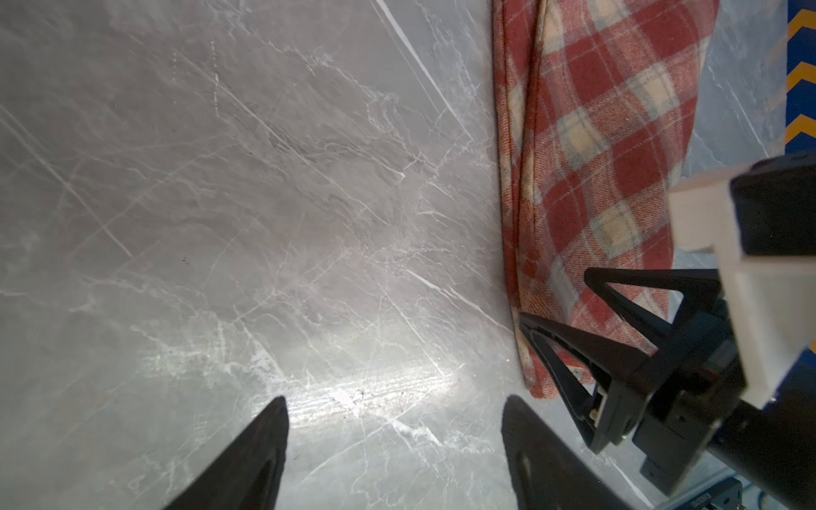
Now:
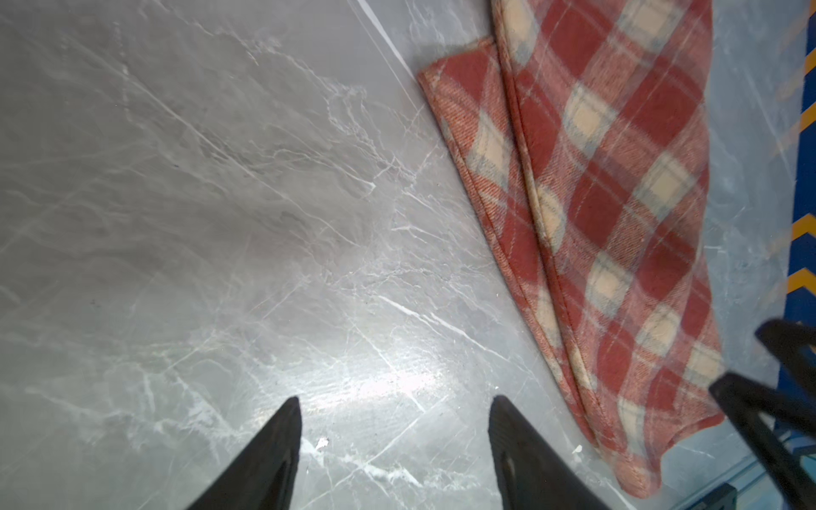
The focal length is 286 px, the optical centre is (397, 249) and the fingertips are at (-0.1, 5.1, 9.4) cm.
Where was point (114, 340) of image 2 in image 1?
[198, 292]
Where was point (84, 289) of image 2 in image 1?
[178, 249]
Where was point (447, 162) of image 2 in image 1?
[464, 158]
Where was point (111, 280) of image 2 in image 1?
[198, 242]
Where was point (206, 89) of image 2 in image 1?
[275, 93]
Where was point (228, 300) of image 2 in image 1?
[285, 265]
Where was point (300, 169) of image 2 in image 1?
[345, 160]
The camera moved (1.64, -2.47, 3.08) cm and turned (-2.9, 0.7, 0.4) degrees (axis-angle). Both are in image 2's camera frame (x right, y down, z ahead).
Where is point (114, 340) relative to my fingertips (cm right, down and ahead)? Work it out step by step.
Same point in image 1: (198, 292)
Lens distortion: small
Without the rotation = (198, 292) rotated by (2.9, -0.7, -0.4) degrees = (194, 279)
Parallax in x = 194 − 114 = 80 px
Pixels from centre = 194 − 397 = -203 px
Depth = (focal length × move right − pixels from centre × move ahead) ÷ parallax = (286 × 1.64 − (-203) × 3.08) ÷ 80 = (469.04 − (-625.24)) ÷ 80 = 1094.28 ÷ 80 = 13.7 cm
Right of the camera ≈ -13.6 cm
Down from the camera ≈ 4.0 cm
Offset = (right, down, depth) − fingertips = (-13.6, 4.0, 13.7) − (-0.1, 5.1, 9.4) = (-13.5, -1.1, 4.3) cm
Between the fingers? no
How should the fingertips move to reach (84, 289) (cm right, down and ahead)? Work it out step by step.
Same point in image 1: (178, 249)
Lens distortion: small
Without the rotation = (178, 249) rotated by (2.9, -0.7, -0.4) degrees = (172, 236)
Parallax in x = 172 − 84 = 88 px
Pixels from centre = 172 − 397 = -225 px
Depth = (focal length × move right − pixels from centre × move ahead) ÷ parallax = (286 × 1.64 − (-225) × 3.08) ÷ 88 = (469.04 − (-693)) ÷ 88 = 1162.04 ÷ 88 = 13.2 cm
Right of the camera ≈ -14.5 cm
Down from the camera ≈ 1.7 cm
Offset = (right, down, depth) − fingertips = (-14.5, 1.7, 13.2) − (-0.1, 5.1, 9.4) = (-14.4, -3.4, 3.8) cm
Between the fingers? no
